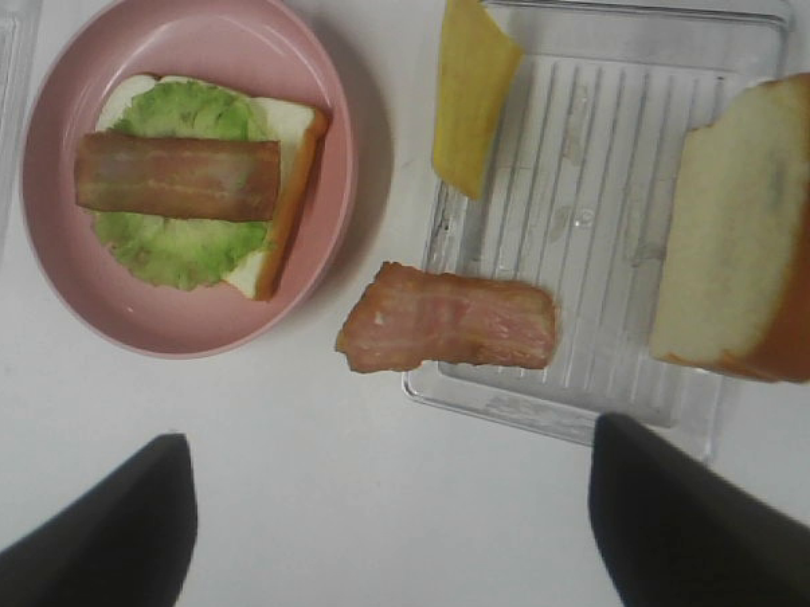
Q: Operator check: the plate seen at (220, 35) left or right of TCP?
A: left
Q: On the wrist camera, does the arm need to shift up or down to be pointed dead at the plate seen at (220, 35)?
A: up
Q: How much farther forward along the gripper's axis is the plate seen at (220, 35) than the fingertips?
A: 12.3 inches
